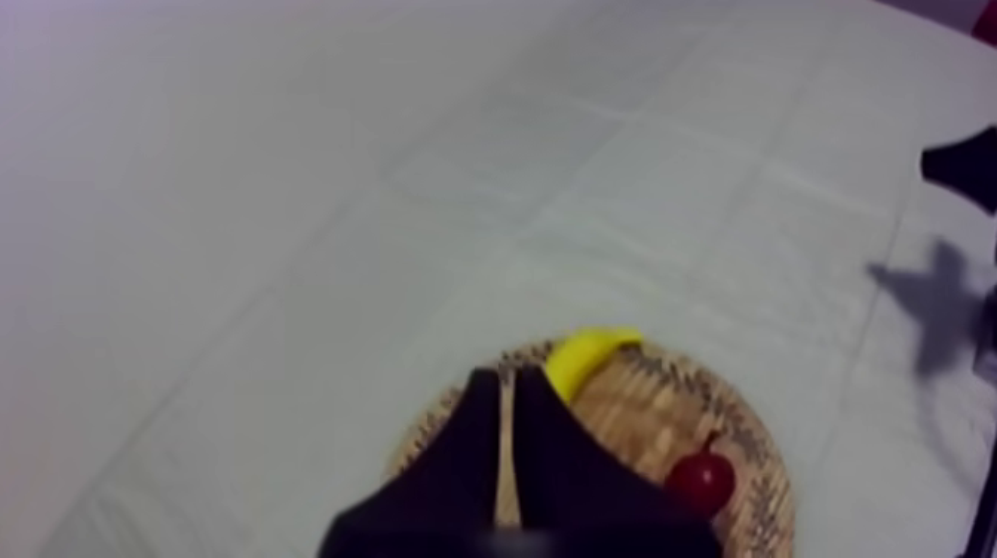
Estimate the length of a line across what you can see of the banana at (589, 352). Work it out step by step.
Real size ≈ 3.4 cm
Opposite edges: (573, 334), (599, 364)
Apparent size = √((599 − 573)² + (364 − 334)²) = 40 px
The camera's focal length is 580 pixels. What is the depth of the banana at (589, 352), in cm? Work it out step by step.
Distance from the camera = focal length × real size / apparent size = 580 × 3.4 / 40 = 49.3 cm
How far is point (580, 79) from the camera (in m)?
0.794
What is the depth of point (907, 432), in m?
0.381
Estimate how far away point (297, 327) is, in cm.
61.9
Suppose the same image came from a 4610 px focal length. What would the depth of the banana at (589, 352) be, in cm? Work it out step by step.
Distance from the camera = focal length × real size / apparent size = 4610 × 3.4 / 40 = 391.9 cm
